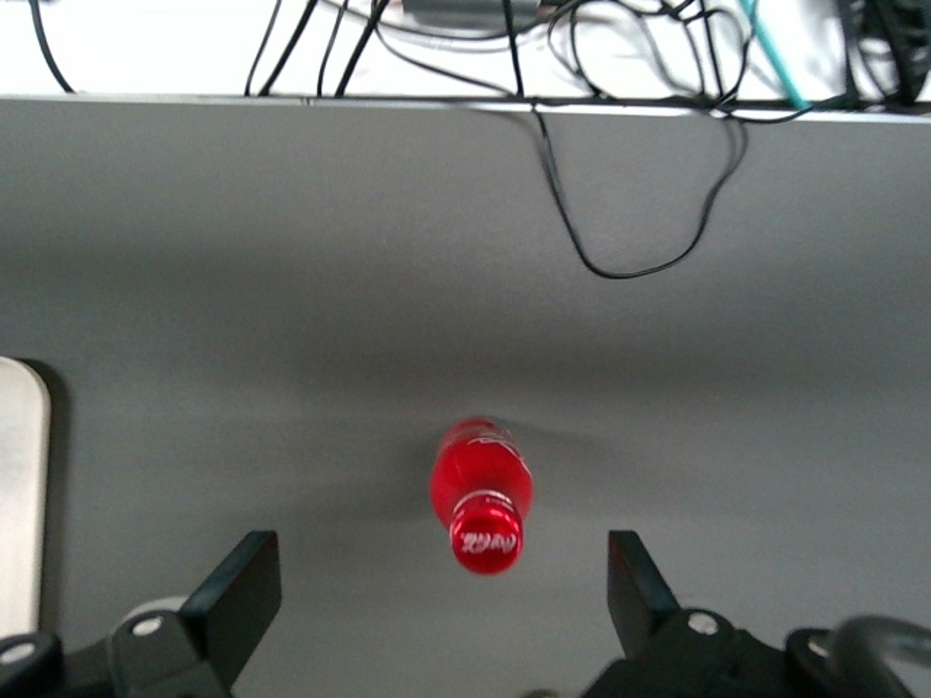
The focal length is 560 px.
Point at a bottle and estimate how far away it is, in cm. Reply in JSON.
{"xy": [480, 480], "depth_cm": 24.6}
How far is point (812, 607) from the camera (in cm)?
38.9
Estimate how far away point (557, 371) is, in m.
0.387
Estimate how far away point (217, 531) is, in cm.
38.0
